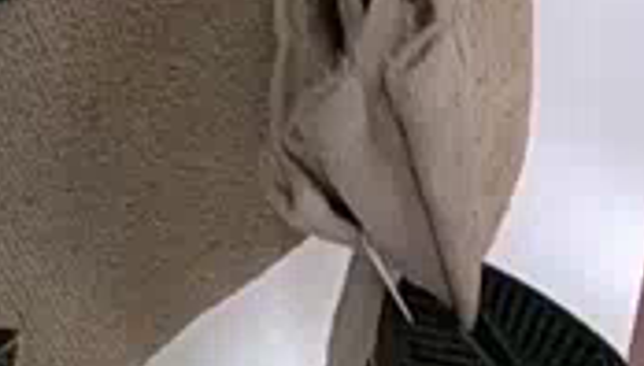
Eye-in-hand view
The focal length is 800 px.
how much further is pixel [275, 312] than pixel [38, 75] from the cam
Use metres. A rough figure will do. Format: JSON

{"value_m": 0.13}

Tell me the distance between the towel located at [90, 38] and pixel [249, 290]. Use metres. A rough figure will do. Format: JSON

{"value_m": 0.14}

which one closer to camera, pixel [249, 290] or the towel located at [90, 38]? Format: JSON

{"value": "towel located at [90, 38]"}

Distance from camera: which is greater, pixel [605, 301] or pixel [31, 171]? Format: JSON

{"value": "pixel [605, 301]"}

